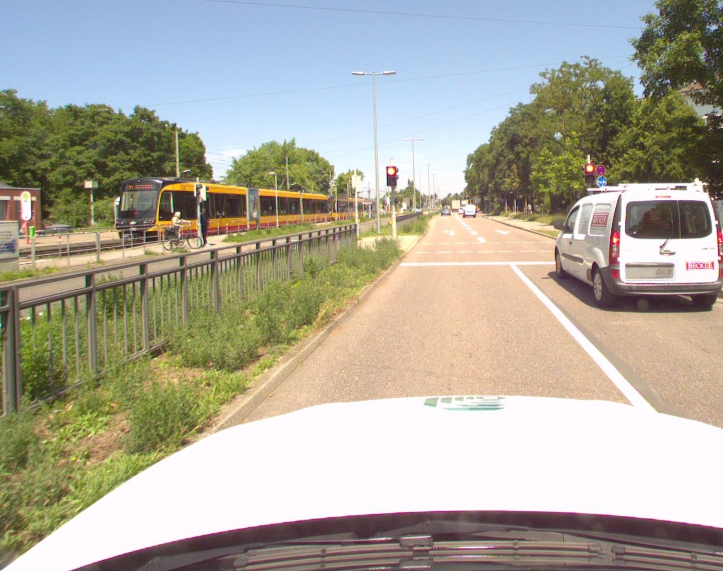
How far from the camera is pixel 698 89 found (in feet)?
56.7

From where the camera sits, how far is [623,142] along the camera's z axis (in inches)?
1567

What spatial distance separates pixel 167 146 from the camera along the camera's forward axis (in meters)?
77.4

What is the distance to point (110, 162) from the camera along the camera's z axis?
7153cm

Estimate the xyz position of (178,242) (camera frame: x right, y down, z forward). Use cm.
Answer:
(-755, -195, 2332)

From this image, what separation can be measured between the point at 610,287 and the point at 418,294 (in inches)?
134

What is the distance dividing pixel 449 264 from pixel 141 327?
8.74m

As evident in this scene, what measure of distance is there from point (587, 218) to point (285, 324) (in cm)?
525

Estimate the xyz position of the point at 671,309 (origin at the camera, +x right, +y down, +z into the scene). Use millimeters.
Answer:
(4481, 391, 6658)

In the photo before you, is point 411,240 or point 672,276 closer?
point 672,276

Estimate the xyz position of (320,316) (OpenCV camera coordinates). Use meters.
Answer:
(-0.44, 0.36, 6.53)

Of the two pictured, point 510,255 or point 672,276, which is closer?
point 672,276

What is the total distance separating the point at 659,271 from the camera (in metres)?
6.41

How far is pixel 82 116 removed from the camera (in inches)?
2726

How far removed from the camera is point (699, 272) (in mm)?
6317

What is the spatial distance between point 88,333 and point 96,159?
2660 inches

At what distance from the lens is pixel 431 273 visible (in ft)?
37.8

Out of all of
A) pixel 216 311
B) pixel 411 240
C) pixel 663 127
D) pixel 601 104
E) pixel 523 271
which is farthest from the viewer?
pixel 601 104

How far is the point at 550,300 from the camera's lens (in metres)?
7.76

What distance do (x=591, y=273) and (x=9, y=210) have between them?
39426 mm

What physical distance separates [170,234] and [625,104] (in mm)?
39780

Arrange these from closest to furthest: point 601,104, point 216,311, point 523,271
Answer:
1. point 216,311
2. point 523,271
3. point 601,104

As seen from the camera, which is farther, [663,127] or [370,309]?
[663,127]
